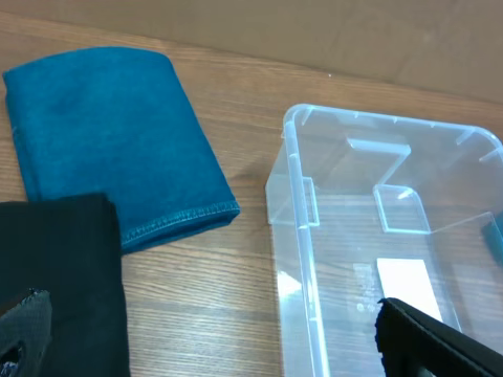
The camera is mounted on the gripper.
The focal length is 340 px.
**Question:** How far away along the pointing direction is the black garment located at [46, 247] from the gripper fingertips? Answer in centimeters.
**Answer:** 19.4 centimeters

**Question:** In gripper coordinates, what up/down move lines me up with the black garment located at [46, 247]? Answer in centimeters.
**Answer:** down: 12.0 centimeters

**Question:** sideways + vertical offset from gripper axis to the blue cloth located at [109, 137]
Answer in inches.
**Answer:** left: 5.0 inches, down: 2.2 inches

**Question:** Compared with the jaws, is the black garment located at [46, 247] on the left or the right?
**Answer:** left

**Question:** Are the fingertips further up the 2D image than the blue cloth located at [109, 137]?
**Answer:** no

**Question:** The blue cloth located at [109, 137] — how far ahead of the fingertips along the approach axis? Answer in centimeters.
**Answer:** 33.3 centimeters

